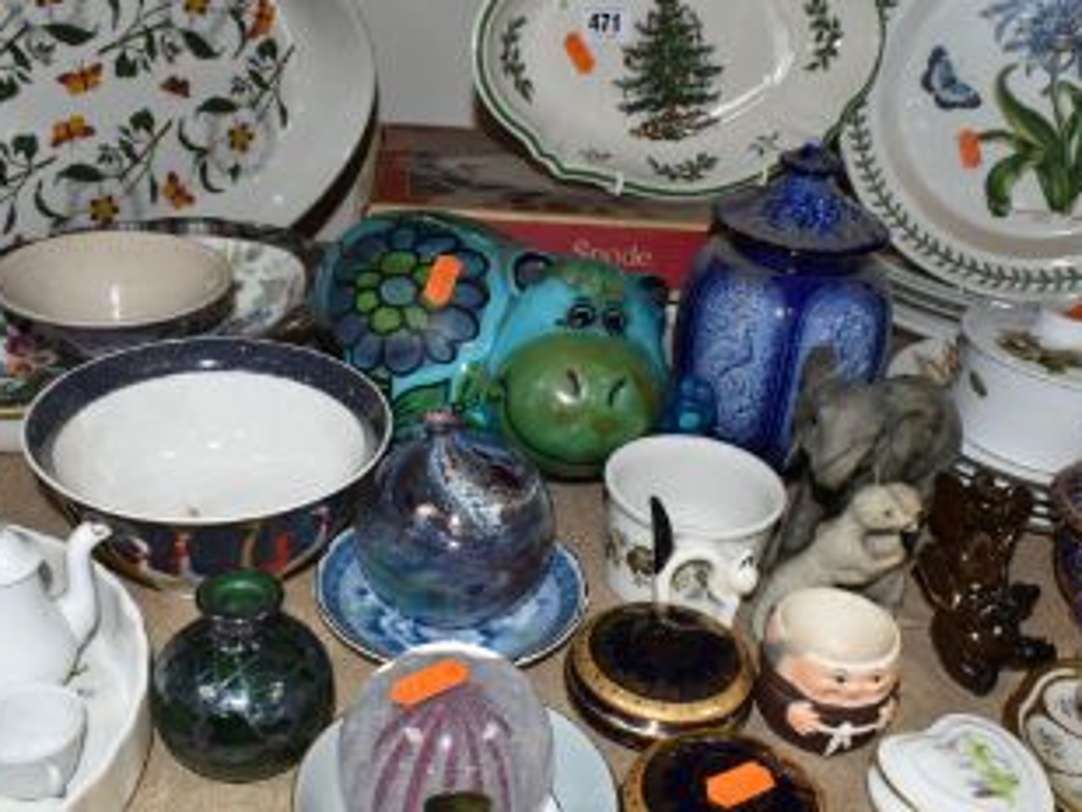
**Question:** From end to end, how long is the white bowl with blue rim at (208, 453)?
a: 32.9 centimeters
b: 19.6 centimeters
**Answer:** b

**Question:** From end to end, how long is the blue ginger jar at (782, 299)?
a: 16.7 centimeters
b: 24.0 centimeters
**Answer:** a

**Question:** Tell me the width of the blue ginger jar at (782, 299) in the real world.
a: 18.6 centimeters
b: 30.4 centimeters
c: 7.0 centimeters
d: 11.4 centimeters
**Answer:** d

